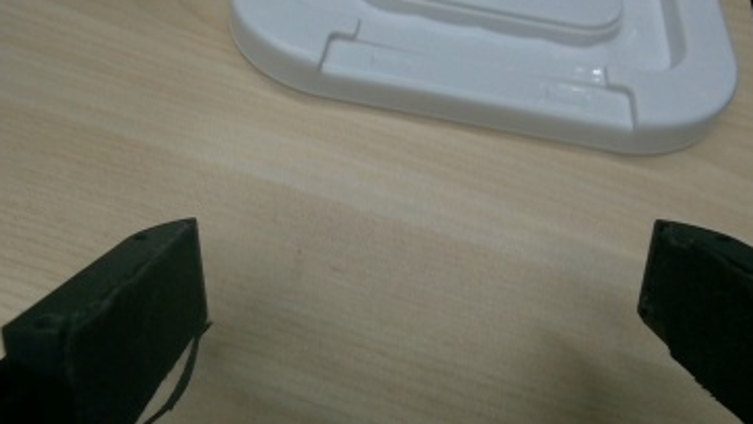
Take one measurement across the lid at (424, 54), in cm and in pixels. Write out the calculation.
Physical size ~ 16.0 cm
Edges: (245, 54), (733, 54)
Size in pixels = 733 - 245 = 488 px
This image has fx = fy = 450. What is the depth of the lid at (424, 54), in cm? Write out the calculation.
Distance from the camera = focal length * physical size / size in pixels = 450 * 16.0 / 488 = 14.8 cm
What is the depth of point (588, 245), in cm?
12.1
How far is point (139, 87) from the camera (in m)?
0.135
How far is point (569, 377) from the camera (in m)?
0.104
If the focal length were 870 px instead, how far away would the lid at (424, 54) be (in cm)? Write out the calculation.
Distance from the camera = focal length * physical size / size in pixels = 870 * 16.0 / 488 = 28.5 cm
